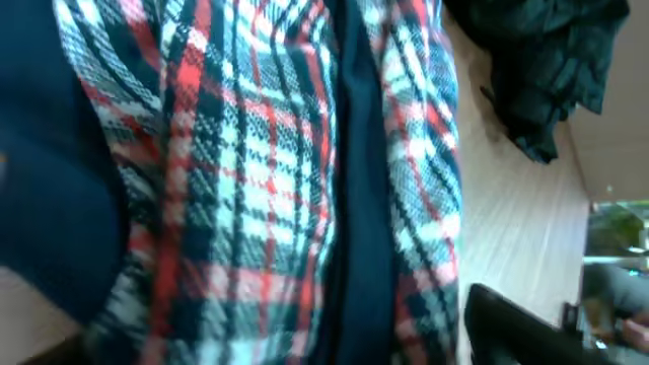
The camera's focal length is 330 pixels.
Looking at this frame, should the TCP go left to align with the black garment near x=546, y=37? (yes/no) -> no
How far is the black garment near x=546, y=37 from the tool's pointing line, up or down, in the wrist camera image? -> The black garment near x=546, y=37 is 2.4 in up.
If the gripper moves 24 in in the direction it points, is it still short of the black garment near x=546, y=37, or not? (yes/no) -> no
